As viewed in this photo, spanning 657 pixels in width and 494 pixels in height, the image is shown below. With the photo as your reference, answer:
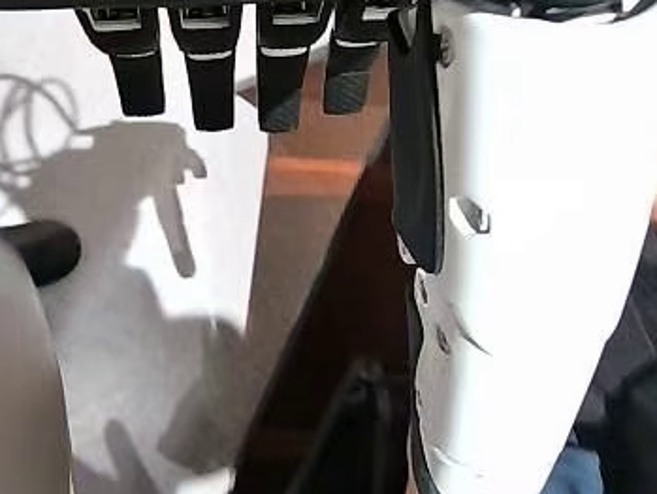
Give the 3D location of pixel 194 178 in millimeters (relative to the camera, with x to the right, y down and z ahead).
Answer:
(-132, -67, 584)

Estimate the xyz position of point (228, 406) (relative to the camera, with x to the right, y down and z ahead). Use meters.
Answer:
(-0.098, 0.151, 0.595)

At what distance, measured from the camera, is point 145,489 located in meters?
0.565

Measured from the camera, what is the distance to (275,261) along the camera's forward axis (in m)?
0.616

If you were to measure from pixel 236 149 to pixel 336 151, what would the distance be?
0.358ft

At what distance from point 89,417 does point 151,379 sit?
0.063 metres

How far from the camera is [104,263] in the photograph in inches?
21.62

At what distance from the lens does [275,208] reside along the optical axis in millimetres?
617

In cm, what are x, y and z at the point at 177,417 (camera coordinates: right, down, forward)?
(-14.2, 15.8, 57.6)

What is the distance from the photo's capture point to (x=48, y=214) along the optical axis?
0.529 m

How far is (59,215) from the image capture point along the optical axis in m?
0.533

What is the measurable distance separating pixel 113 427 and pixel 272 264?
0.209m

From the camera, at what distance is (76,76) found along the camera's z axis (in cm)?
53.8

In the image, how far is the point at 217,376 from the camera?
1.939ft

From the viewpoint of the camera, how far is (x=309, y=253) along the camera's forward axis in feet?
2.068

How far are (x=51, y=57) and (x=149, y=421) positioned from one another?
1.156 feet

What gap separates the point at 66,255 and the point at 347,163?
0.982 feet

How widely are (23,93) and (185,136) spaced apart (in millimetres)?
157
